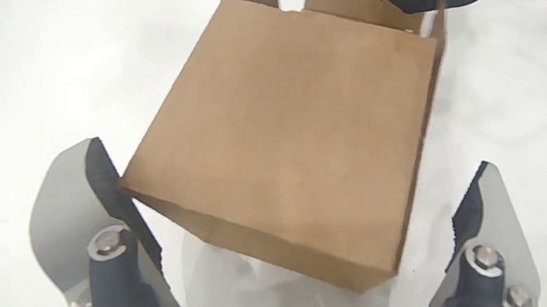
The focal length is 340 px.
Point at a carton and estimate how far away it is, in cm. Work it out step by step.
Location: (289, 122)
Opposite edges: (168, 92), (420, 154)
Size in the image = √((420 - 168)² + (154 - 92)²) = 260 px
True size ≈ 7.8 cm
Depth = focal length × true size / size in the image = 340 × 7.8 / 260 = 10.2 cm
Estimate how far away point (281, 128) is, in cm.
9.5
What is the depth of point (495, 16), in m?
0.23
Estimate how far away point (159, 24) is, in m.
0.24
